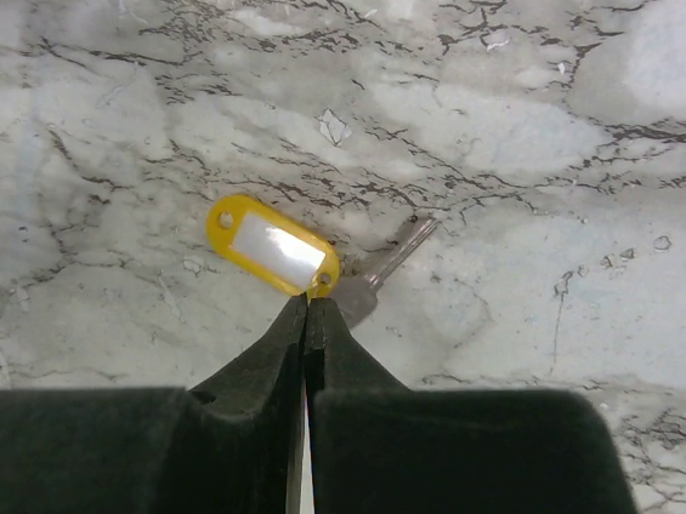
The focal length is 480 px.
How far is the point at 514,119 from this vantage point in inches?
5.97

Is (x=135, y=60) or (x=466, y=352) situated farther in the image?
(x=466, y=352)

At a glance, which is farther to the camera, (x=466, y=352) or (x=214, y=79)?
(x=466, y=352)

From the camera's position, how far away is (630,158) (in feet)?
0.513

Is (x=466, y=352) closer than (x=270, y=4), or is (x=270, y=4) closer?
(x=270, y=4)

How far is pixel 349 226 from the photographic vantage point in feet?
0.539

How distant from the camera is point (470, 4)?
140mm

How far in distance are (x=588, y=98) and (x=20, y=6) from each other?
17.7cm

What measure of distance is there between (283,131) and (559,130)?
88 mm

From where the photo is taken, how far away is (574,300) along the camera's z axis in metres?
0.175

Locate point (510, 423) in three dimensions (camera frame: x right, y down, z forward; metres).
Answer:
(0.011, 0.011, 0.033)

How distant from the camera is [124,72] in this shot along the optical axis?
14.6 cm

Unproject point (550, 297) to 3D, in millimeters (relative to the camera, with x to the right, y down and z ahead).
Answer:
(75, 15, 174)

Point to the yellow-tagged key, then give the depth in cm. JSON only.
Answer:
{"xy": [272, 245], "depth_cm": 16.1}

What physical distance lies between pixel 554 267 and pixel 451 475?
155mm

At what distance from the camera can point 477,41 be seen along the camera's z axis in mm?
143

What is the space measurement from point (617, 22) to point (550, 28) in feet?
0.065

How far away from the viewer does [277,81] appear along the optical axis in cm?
14.7
